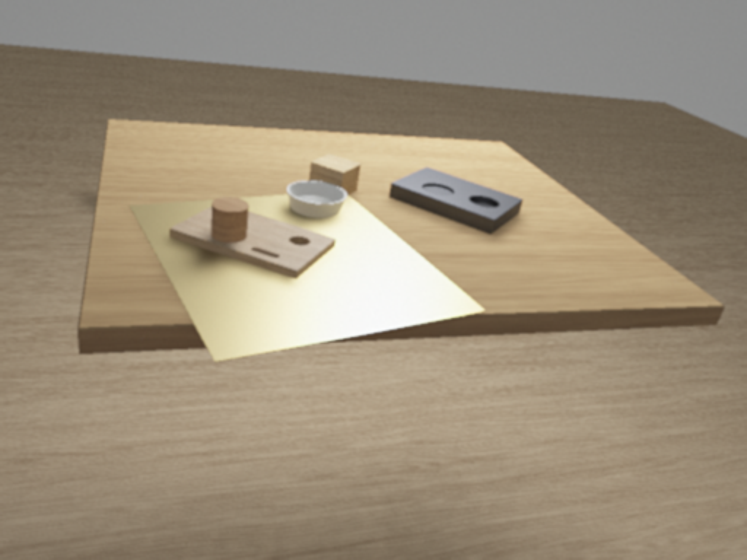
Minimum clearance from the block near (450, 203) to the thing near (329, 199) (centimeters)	8.6
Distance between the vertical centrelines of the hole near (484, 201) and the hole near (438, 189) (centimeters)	6.8
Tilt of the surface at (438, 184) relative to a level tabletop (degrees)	6
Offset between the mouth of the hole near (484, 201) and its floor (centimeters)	1.1
